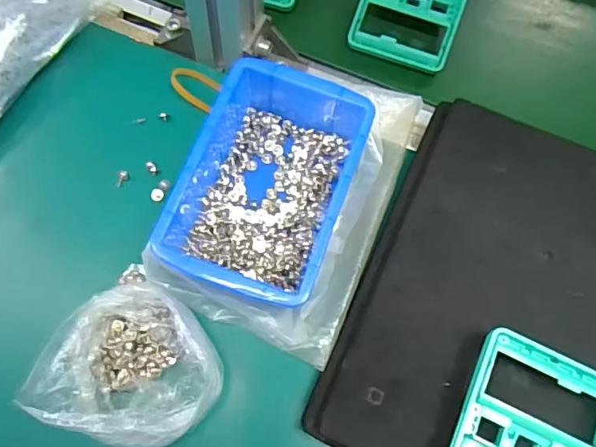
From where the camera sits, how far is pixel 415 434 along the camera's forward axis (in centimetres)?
28.4

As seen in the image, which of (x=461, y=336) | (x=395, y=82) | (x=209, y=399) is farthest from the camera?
(x=395, y=82)

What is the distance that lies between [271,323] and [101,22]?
0.28 metres

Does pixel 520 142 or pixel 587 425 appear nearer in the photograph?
pixel 587 425

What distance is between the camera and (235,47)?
1.151ft

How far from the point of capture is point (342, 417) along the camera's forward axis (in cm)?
28.5

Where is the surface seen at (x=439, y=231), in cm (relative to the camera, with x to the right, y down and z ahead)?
(9.2, 0.5, 32.5)

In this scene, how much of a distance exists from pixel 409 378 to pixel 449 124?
17.8 cm

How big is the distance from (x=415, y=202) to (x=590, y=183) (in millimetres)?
121

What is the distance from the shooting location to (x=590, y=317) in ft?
1.03

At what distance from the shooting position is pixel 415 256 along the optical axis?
318mm

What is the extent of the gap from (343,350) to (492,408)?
8.8 cm

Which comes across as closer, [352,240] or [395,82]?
[352,240]

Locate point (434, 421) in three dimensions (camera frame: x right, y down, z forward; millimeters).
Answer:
(78, 114, 287)

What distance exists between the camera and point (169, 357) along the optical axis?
31.4 centimetres

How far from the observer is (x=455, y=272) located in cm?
31.8

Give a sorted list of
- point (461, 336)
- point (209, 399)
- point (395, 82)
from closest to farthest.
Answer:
point (209, 399)
point (461, 336)
point (395, 82)

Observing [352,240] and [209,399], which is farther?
[352,240]

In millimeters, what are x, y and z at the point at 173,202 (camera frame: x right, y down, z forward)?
(-74, -12, 295)

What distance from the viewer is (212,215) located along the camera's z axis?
33.7cm

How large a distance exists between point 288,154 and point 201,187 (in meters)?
0.07

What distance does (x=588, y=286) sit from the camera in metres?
0.32

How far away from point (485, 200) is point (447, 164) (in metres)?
0.04
